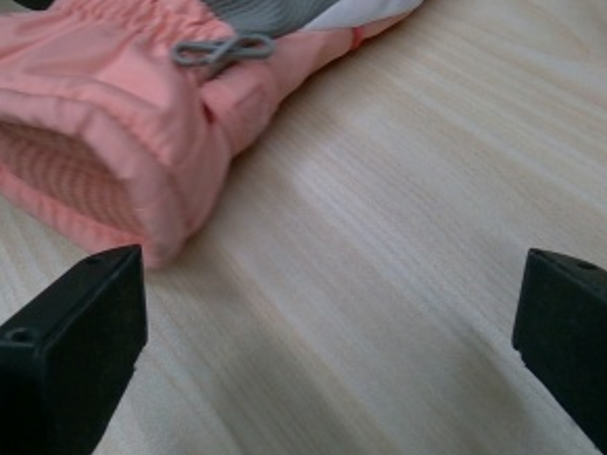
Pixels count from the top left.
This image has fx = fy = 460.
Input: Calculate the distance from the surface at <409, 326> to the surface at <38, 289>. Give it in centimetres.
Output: The distance is about 10.9 cm.
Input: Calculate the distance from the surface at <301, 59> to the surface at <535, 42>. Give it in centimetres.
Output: The distance is about 8.3 cm.
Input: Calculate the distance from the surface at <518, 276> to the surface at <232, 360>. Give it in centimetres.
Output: The distance is about 8.0 cm.
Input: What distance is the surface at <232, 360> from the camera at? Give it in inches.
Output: The camera is 4.7 in from the surface at <232, 360>.
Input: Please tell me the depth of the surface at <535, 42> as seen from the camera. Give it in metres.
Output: Approximately 0.160 m.
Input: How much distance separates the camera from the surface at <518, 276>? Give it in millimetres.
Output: 124 mm or so.
